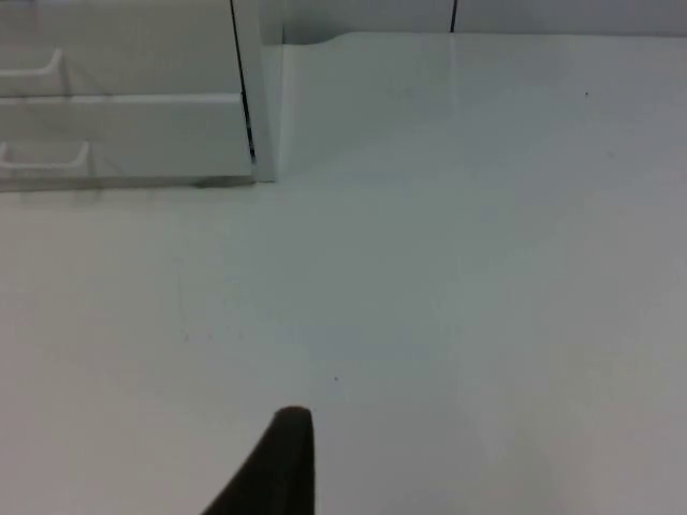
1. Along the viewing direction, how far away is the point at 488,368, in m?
I'd estimate 0.453 m.
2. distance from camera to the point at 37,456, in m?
The camera is 0.415 m from the point at 37,456.
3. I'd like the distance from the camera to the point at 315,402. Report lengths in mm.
Estimated at 437 mm.
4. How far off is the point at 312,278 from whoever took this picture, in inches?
It's roughly 19.9 in from the lens.
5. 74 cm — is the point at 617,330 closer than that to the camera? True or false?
True.
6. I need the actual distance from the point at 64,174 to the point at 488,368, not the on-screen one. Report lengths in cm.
My estimate is 37.2 cm.
